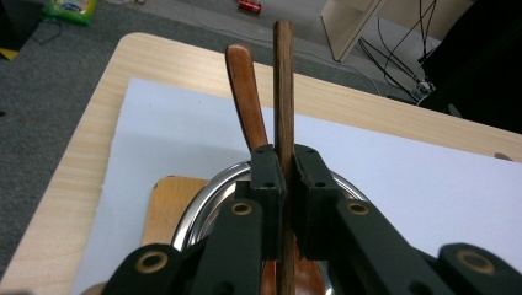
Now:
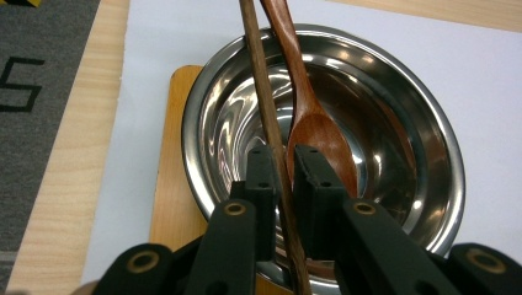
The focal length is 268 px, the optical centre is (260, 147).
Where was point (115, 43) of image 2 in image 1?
[99, 143]
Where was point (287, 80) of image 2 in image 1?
hidden
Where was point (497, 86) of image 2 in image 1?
[439, 195]
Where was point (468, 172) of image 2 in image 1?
hidden
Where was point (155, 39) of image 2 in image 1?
[141, 147]
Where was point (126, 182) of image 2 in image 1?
out of view
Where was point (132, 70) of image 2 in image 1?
[115, 178]
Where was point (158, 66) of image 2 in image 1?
[141, 175]
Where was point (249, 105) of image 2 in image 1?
hidden
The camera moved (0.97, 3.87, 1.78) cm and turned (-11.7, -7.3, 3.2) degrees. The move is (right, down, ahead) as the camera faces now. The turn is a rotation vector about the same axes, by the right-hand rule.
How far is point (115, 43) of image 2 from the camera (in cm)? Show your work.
In image 1: (99, 143)
Lens distortion: small
Without the rotation = (99, 143) rotated by (11.7, 7.3, -3.2) degrees = (138, 97)
Disparity in y = 97 - 43 = 54 px
Pixels from centre = 97 - 147 = -50 px
Depth = (focal length * move down - pixels from centre * move ahead) / disparity = (268 * 3.87 - (-50) * 1.78) / 54 = (1037.16 - (-89)) / 54 = 1126.16 / 54 = 20.9 cm
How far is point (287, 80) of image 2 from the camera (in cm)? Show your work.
In image 1: hidden, so can't triangulate
Estimated depth ≈ 15.9 cm
